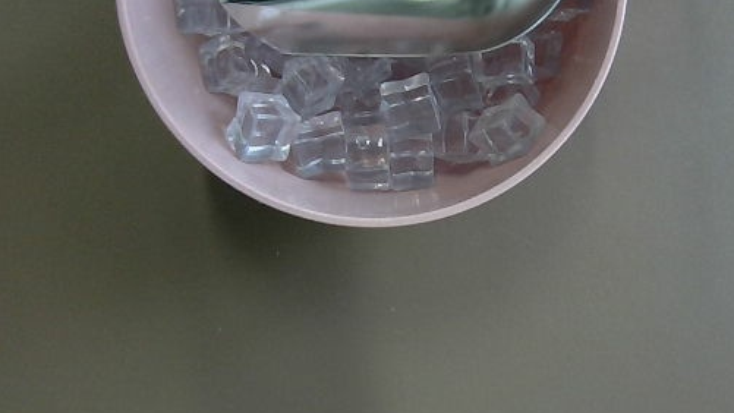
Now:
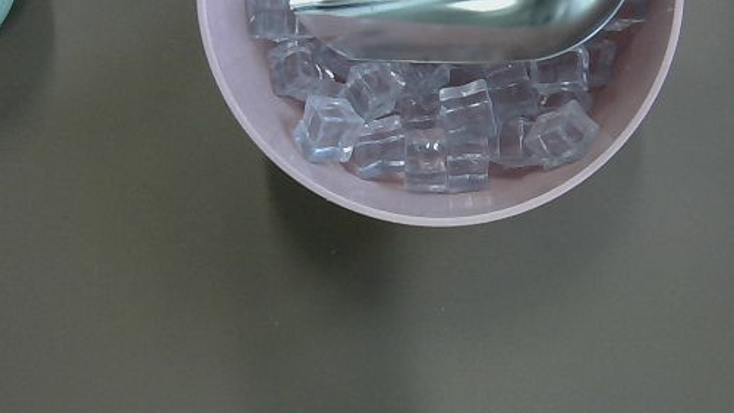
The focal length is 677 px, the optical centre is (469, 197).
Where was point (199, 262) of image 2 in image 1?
[136, 269]
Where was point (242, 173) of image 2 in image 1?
[179, 174]
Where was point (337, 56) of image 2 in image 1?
[271, 50]
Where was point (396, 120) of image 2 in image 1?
[336, 117]
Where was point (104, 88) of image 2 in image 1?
[29, 87]
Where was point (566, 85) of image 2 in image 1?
[511, 78]
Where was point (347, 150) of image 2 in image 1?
[285, 148]
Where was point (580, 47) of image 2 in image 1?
[524, 38]
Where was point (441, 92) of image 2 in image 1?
[382, 87]
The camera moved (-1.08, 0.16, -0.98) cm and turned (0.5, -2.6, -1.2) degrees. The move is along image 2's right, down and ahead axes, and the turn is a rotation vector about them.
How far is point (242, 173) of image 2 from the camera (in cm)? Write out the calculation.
Match in image 1: (179, 174)
Lens distortion: small
Without the rotation = (179, 174) rotated by (-0.5, 2.6, 1.2) degrees = (215, 175)
Parallax in x = 215 - 242 = -27 px
Pixels from centre = 215 - 469 = -254 px
Depth = (focal length * move right - pixels from centre * move ahead) / parallax = (677 * (-1.08) - (-254) * (-0.98)) / (-27) = (-731.16 - 248.92) / (-27) = -980.08 / (-27) = 36.3 cm
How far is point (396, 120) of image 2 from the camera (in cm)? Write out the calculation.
Match in image 1: (336, 117)
Lens distortion: small
Without the rotation = (336, 117) rotated by (-0.5, 2.6, 1.2) degrees = (369, 121)
Parallax in x = 369 - 396 = -27 px
Pixels from centre = 369 - 469 = -100 px
Depth = (focal length * move right - pixels from centre * move ahead) / parallax = (677 * (-1.08) - (-100) * (-0.98)) / (-27) = (-731.16 - 98) / (-27) = -829.16 / (-27) = 30.7 cm
